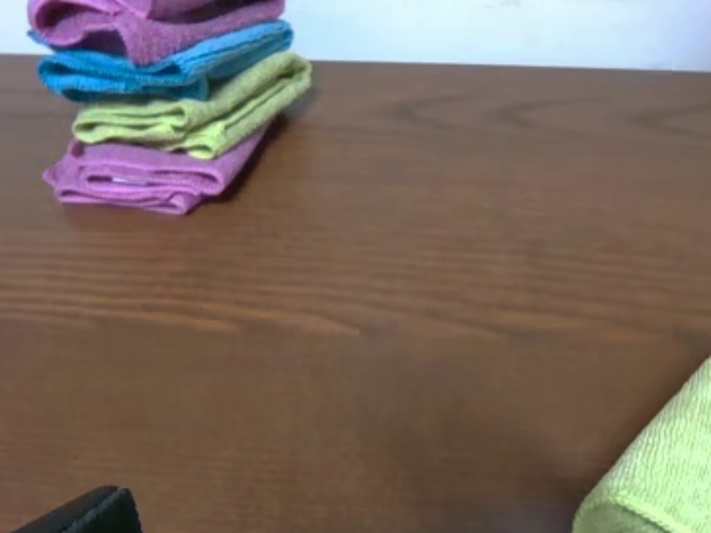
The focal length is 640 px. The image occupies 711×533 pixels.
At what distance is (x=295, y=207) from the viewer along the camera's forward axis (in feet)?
1.38

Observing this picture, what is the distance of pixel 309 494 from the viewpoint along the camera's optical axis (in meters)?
0.26

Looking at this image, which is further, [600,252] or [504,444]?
[600,252]

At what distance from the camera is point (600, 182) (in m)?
0.43

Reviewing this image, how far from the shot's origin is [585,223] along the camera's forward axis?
0.39 meters

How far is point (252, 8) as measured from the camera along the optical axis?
0.48 meters

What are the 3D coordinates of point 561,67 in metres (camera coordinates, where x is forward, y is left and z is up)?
(0.601, -0.199, 0.192)

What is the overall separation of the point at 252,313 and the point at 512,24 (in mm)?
399

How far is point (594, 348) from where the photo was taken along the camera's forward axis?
308 mm

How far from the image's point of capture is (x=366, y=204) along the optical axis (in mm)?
422

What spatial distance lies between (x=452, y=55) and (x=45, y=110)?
1.170 feet

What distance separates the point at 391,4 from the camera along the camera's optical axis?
0.59m

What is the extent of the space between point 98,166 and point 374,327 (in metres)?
0.21

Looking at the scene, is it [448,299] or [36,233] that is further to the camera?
[36,233]

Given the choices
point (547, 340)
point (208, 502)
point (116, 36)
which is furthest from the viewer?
point (116, 36)

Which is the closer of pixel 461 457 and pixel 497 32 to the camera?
pixel 461 457

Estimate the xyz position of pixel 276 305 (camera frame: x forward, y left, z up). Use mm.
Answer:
(349, 42, -21)

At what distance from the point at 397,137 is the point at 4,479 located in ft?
1.10

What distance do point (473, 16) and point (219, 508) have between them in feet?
1.62

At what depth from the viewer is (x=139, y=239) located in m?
0.41

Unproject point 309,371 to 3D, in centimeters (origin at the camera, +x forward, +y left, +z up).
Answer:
(31.1, 2.1, -5.1)

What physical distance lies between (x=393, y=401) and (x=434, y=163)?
21.8 centimetres

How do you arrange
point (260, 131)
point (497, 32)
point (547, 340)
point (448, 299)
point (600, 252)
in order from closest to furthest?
point (547, 340) → point (448, 299) → point (600, 252) → point (260, 131) → point (497, 32)
